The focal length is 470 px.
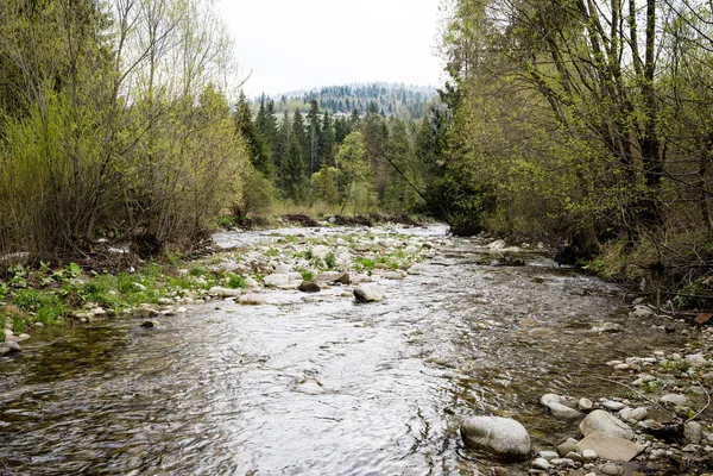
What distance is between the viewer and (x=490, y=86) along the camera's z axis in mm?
16250

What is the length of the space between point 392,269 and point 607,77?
23.1 feet

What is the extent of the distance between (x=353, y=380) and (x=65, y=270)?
21.1 ft

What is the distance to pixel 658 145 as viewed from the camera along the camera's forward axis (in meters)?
8.00

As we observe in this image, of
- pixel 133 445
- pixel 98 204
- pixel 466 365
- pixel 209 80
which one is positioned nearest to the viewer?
pixel 133 445

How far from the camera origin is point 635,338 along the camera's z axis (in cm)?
621

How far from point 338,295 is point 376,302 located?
98cm

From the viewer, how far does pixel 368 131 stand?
73.9 m

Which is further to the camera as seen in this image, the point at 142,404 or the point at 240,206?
the point at 240,206

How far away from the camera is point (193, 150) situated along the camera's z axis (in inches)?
501

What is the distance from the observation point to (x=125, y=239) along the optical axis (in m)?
11.5

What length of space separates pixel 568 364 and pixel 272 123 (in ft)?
252

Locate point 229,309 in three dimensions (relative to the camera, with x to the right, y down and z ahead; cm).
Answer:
(-216, 123, 809)

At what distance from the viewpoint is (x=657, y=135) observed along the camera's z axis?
680 cm

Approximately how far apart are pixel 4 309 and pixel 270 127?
71051 mm

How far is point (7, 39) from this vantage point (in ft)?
30.3

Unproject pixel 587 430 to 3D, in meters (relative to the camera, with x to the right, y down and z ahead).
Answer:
(1.69, 1.41, 3.47)

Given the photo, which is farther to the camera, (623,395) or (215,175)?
(215,175)

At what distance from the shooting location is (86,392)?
4.32 metres

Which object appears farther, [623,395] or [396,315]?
[396,315]

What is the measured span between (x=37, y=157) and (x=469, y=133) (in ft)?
58.0

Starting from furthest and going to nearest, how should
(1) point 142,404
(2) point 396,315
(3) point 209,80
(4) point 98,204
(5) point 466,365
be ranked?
(3) point 209,80
(4) point 98,204
(2) point 396,315
(5) point 466,365
(1) point 142,404

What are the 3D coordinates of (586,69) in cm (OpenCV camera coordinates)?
(421, -308, 866)
